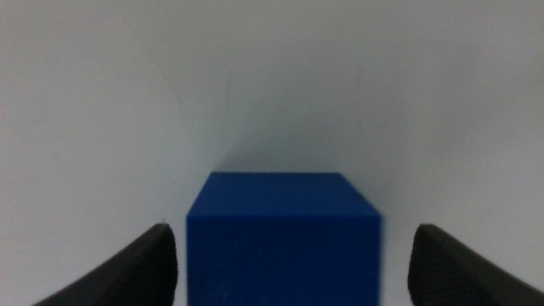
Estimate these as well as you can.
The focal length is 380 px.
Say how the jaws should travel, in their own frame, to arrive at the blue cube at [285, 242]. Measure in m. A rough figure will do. Left: 0.00 m; up: 0.02 m; back: 0.02 m.
